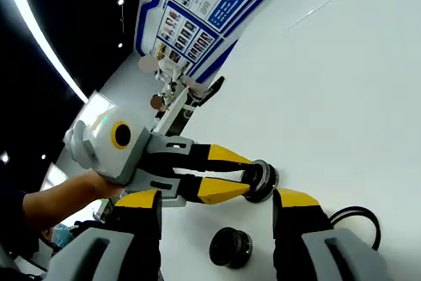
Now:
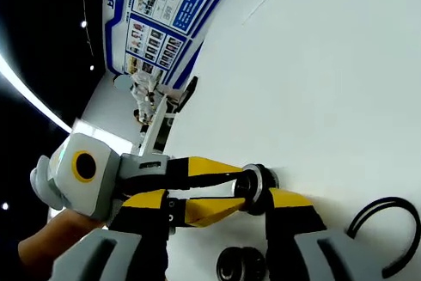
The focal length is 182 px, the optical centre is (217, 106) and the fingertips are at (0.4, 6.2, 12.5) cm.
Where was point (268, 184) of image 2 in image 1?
[271, 180]
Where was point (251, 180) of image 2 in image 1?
[257, 172]
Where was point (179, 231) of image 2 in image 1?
[188, 205]
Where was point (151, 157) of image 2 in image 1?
[178, 139]
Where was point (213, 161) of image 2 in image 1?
[230, 151]
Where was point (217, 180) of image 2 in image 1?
[229, 167]
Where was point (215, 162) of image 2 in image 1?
[231, 152]
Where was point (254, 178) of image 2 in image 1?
[260, 171]
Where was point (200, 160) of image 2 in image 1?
[220, 148]
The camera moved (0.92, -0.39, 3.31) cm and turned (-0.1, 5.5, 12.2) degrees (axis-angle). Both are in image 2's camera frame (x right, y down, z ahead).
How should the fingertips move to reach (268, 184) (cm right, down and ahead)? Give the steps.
In image 1: (271, 180)
Lens distortion: too large to triangulate
Depth by eye ≈ 12.5 cm
Right of the camera ≈ 3.9 cm
Down from the camera ≈ 6.0 cm
From the fingertips = (right, down, depth) − fingertips = (3.9, 6.0, 12.5) − (0.4, 6.2, 12.5) = (3.5, -0.2, 0.0) cm
Is that point where the fingertips would close? maybe
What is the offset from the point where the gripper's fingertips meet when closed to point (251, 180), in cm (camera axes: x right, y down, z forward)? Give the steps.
In image 1: (257, 172)
Lens distortion: small
With the camera's turn undone = (257, 172) rotated by (0.1, -5.5, -12.2) degrees = (252, 162)
Disparity in y = 162 − 180 = -18 px
Pixels from centre = 162 − 106 = 56 px
Depth = (focal length × move down − pixels from centre × move ahead) / disparity = (182 × (-0.39) − 56 × 3.31) / (-18) = (-70.98 − 185.36) / (-18) = -256.34 / (-18) = 14.2 cm
Right of the camera ≈ 2.8 cm
Down from the camera ≈ 6.2 cm
From the fingertips = (right, down, depth) − fingertips = (2.8, 6.2, 14.2) − (0.4, 6.2, 12.5) = (2.4, 0.0, 1.7) cm
Is that point where the fingertips would close? no
